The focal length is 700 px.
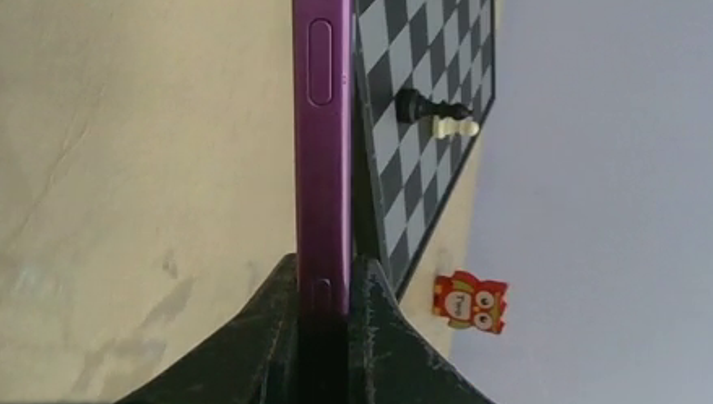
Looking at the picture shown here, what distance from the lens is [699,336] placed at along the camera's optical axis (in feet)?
2.39

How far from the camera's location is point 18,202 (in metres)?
0.21

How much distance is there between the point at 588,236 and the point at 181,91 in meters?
0.60

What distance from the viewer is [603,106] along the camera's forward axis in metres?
0.76

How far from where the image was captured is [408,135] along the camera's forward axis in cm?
47.6

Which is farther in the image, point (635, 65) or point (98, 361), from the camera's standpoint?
point (635, 65)

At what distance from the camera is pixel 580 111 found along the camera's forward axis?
0.77 meters

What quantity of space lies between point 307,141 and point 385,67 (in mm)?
327

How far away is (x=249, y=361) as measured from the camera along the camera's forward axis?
0.297 feet

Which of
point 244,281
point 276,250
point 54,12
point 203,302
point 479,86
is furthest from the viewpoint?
point 479,86

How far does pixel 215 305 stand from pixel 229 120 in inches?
3.38

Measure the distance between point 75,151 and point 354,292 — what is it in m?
0.15

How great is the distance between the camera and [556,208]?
2.564 ft

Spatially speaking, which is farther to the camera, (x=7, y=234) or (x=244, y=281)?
(x=244, y=281)

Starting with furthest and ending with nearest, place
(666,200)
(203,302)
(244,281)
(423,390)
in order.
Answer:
(666,200) > (244,281) > (203,302) > (423,390)

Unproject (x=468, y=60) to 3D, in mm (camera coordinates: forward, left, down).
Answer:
(595, -97, -122)

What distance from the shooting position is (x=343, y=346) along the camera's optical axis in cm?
10.5

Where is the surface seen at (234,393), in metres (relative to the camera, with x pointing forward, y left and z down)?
(0.080, 0.014, 0.021)

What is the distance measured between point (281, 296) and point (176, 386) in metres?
0.04

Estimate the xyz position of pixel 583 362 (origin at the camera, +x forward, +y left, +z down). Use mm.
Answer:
(771, -249, 175)

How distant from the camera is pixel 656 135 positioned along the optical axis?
0.74 metres

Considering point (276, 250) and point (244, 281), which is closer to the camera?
point (244, 281)

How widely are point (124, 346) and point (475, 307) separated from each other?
1.499 ft
